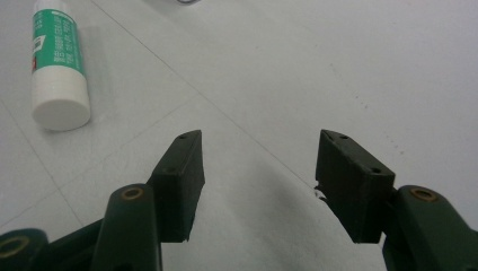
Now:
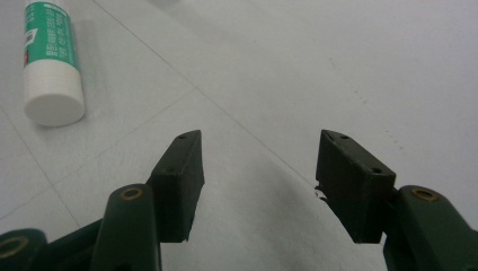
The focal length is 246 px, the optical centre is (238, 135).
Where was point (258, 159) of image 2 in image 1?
[260, 164]
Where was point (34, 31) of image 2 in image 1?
[42, 37]
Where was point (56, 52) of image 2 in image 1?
[64, 58]
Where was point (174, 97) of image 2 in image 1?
[177, 102]
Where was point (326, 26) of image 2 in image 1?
[327, 32]
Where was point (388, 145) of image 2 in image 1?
[388, 149]
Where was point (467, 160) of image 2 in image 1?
[467, 165]
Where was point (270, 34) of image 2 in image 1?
[271, 40]
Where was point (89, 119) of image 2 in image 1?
[94, 123]
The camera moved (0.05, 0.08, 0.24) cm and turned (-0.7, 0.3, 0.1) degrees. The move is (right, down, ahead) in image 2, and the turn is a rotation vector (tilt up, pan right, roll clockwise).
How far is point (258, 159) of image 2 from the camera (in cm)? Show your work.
In image 1: (260, 164)
Lens distortion: small
Corrected for the turn = (260, 164) rotated by (0.7, -0.3, -0.1) degrees = (259, 161)
Shift in y = 161 - 159 = 2 px, too small to triangulate
Depth by eye ~ 13.3 cm
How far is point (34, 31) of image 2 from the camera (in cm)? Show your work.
In image 1: (42, 37)
Lens distortion: small
Corrected for the turn = (42, 37) rotated by (0.7, -0.3, -0.1) degrees = (39, 33)
Shift in x = 39 - 34 = 5 px, too small to triangulate
Depth by eye ~ 13.9 cm
